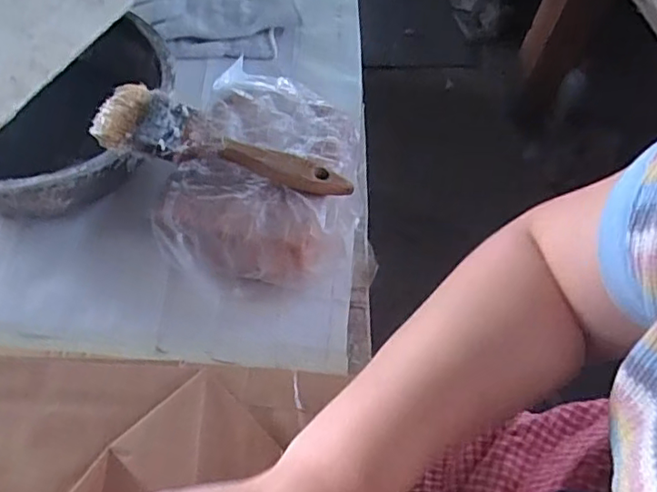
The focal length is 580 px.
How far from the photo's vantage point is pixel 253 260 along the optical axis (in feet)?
1.302

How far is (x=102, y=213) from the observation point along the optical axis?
1.445 feet

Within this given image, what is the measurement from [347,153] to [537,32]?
1075 mm

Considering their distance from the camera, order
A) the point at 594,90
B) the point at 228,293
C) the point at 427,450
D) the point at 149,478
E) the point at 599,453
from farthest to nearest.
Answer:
the point at 594,90
the point at 228,293
the point at 599,453
the point at 149,478
the point at 427,450

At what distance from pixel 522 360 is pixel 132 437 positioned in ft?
0.724

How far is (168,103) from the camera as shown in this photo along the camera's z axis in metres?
0.390

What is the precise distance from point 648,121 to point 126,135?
4.905 ft

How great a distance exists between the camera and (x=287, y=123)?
0.439m

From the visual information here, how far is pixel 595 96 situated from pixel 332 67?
3.634 feet

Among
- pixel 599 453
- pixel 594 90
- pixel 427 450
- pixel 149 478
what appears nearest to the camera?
pixel 427 450

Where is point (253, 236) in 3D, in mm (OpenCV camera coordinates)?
(-50, -6, 380)

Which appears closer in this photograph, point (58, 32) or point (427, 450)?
point (427, 450)

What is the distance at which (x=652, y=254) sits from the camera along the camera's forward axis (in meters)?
0.257

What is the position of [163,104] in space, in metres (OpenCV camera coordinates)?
(-0.113, -0.096, 0.386)

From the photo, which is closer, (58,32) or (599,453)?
(599,453)

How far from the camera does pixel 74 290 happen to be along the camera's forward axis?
40.2 centimetres

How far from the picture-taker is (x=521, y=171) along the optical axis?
1.592 meters

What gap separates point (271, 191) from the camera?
0.398 m

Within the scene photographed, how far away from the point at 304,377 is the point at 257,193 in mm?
129

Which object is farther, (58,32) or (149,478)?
(58,32)

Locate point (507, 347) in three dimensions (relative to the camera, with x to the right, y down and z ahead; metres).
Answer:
(0.089, 0.051, 0.300)

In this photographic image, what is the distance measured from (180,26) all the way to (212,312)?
32.4 cm

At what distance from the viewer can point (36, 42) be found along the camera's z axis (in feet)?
1.392
